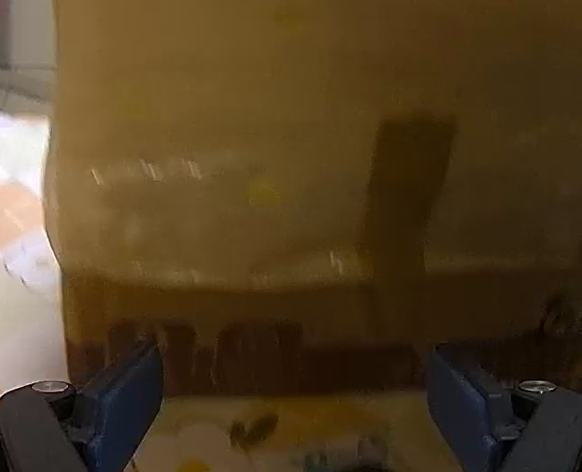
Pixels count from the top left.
Is the point at (x=258, y=205) further back in the scene than the point at (x=457, y=367)?

yes

Check which of the point at (x=278, y=410) and the point at (x=84, y=203) is farther from the camera.

The point at (x=278, y=410) is more distant.

Which is nearest the camera out of the point at (x=48, y=305) and the point at (x=475, y=81)?

It's the point at (x=475, y=81).

